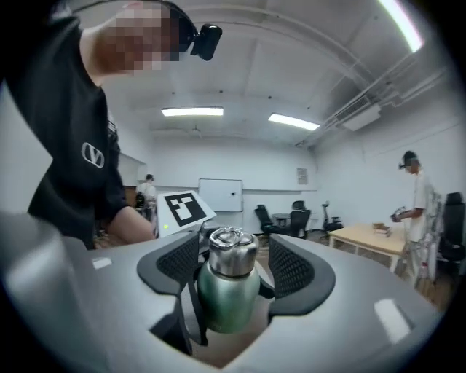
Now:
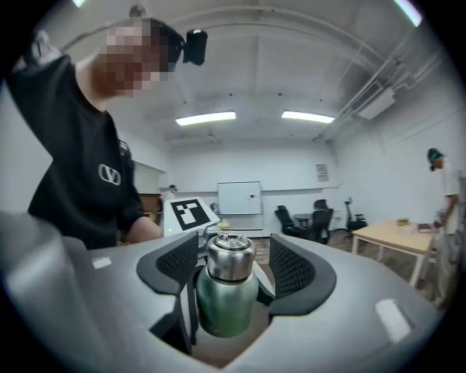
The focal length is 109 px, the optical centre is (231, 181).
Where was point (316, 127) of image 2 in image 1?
[300, 133]
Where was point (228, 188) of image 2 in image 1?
[209, 184]
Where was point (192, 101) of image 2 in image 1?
[181, 93]
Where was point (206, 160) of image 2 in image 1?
[189, 155]
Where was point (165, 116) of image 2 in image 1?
[151, 105]
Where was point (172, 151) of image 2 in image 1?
[155, 143]
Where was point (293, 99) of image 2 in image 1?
[281, 103]
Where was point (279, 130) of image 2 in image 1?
[265, 132]
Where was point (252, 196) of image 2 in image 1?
[233, 194]
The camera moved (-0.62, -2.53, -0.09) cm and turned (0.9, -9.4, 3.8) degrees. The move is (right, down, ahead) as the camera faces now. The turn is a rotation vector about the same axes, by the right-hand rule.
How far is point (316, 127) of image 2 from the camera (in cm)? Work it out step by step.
In image 1: (300, 133)
Lens distortion: too large to triangulate
Depth by eye ≈ 283.1 cm
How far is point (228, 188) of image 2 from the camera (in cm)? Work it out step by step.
In image 1: (209, 184)
Lens distortion: small
Corrected for the turn = (209, 184) rotated by (-0.9, 9.4, -3.8) degrees = (227, 186)
Parallax in y = 186 - 188 = -2 px, too small to triangulate
Depth by eye ≈ 317.4 cm
